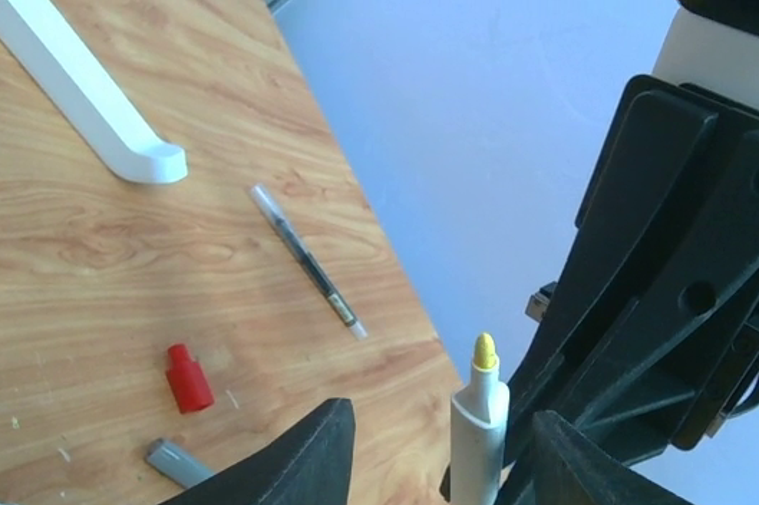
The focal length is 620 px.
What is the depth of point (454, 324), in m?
0.738
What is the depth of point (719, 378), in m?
0.187
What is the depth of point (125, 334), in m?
0.290
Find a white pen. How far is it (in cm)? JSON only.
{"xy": [479, 400], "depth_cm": 12.7}
